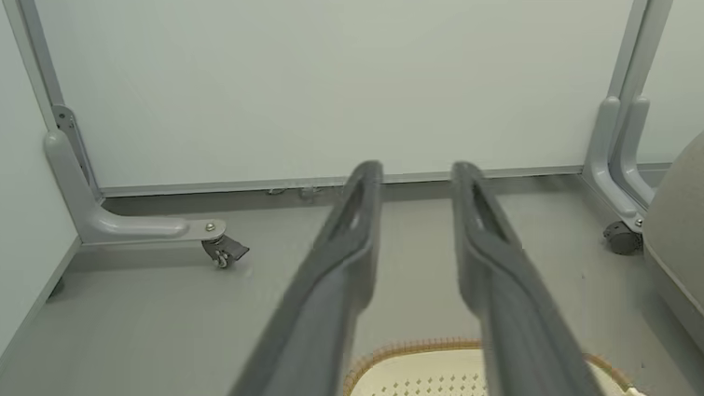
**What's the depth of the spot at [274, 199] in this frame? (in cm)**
The camera's distance to the spot at [274, 199] comes out to 95.3 cm.

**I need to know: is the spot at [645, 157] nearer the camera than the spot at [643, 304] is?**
No.

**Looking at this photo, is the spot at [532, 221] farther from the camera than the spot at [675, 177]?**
Yes.

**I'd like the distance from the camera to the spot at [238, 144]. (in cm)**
In this image, the depth of the spot at [238, 144] is roughly 81.8 cm.

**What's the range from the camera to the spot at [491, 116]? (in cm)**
From where the picture was taken, the spot at [491, 116] is about 82.7 cm away.

